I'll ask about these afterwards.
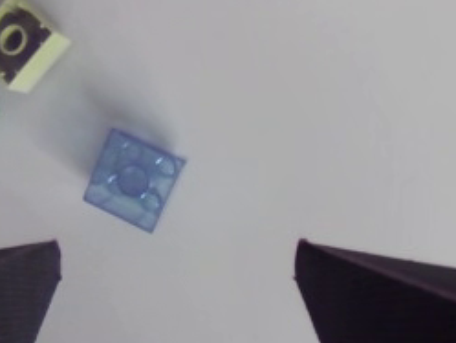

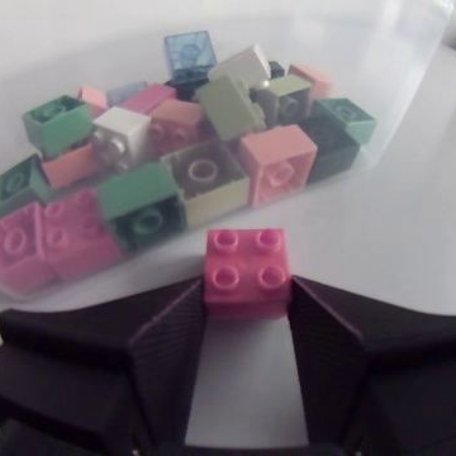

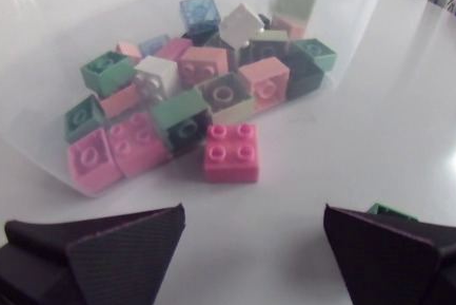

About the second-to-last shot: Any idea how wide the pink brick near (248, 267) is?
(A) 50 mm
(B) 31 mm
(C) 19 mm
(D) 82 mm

B

